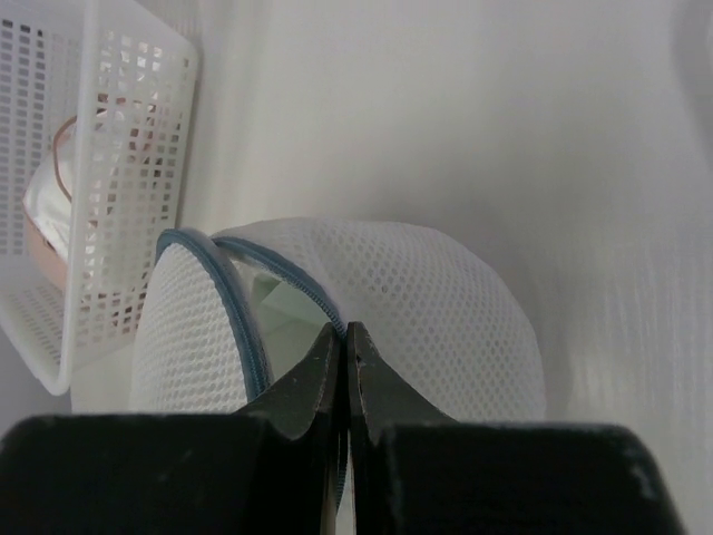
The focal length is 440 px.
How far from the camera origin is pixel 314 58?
298mm

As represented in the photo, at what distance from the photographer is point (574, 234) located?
0.664ft

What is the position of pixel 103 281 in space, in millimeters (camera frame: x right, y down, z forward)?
(-210, 8, 358)

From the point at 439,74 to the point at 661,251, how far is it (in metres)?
0.143

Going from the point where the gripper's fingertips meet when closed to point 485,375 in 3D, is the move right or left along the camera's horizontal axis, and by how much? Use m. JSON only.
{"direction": "right", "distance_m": 0.051}

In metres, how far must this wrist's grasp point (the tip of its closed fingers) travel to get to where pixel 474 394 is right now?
0.052

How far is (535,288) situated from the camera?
215mm

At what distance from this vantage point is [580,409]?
0.204 metres

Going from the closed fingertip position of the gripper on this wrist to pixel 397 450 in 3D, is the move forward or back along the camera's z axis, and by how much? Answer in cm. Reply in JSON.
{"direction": "back", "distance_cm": 11.7}

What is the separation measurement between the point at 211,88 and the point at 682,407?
0.389m

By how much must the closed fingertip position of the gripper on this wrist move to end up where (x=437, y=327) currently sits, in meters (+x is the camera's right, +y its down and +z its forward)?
(0.032, 0.000, 0.006)

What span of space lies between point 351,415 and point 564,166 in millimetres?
178

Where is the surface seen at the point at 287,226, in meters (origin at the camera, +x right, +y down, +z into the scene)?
(-0.025, -0.016, 0.159)

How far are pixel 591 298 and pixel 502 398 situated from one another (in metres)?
0.074

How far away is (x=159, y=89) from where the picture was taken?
0.348 m

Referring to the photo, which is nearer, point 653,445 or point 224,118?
point 653,445

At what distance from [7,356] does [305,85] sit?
644mm

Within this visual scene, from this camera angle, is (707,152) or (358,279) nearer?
(358,279)

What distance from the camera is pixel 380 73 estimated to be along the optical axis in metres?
0.265

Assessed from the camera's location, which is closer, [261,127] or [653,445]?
[653,445]

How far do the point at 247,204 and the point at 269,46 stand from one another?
0.120 m

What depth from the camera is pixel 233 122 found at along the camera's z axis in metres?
0.357

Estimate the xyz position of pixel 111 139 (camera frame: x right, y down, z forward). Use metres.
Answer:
(-0.183, -0.098, 0.324)

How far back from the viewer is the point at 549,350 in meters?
0.212

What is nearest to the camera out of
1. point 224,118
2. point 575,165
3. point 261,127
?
point 575,165

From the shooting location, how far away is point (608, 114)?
191 millimetres

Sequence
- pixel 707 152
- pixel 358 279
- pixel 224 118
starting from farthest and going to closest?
pixel 224 118 → pixel 707 152 → pixel 358 279
